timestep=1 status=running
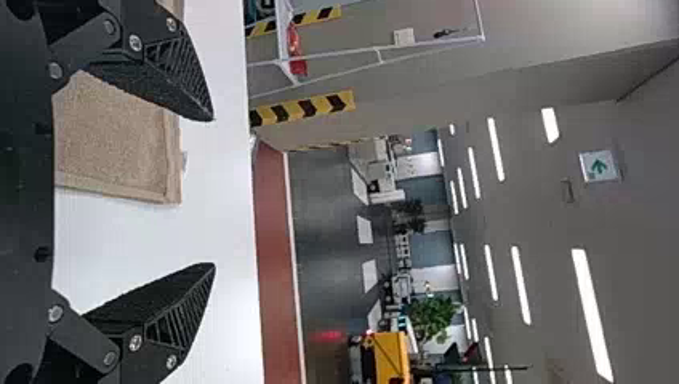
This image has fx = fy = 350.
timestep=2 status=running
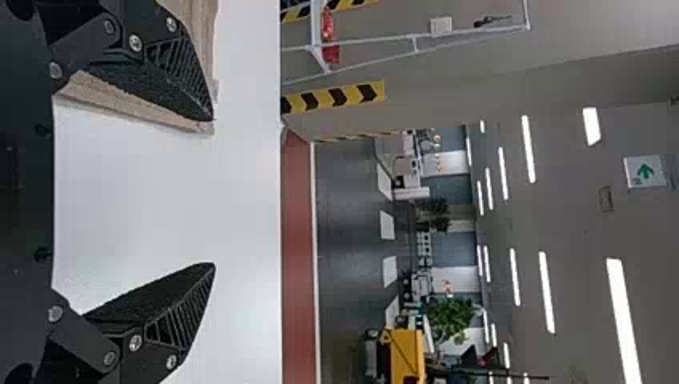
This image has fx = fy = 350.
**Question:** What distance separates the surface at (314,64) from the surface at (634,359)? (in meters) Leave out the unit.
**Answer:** 3.73

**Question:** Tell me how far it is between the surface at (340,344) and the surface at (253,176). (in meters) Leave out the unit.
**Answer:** 3.46

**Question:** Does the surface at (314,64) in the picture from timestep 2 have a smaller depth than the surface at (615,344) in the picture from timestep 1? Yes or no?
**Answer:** yes

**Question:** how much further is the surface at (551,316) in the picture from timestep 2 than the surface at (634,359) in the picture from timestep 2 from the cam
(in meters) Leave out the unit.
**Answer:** 2.29

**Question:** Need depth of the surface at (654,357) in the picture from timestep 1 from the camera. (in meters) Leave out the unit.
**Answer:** 2.59

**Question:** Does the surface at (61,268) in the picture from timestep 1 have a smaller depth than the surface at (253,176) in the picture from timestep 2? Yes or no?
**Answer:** yes

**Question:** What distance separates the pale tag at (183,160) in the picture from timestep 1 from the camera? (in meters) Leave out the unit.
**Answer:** 0.43

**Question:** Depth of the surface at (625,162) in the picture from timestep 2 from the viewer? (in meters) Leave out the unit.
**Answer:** 2.54

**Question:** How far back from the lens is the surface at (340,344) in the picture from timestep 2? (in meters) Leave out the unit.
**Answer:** 3.55

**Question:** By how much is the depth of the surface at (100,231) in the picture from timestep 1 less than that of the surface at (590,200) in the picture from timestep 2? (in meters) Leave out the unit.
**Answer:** 3.48

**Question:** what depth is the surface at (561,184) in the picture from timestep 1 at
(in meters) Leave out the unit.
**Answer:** 3.76

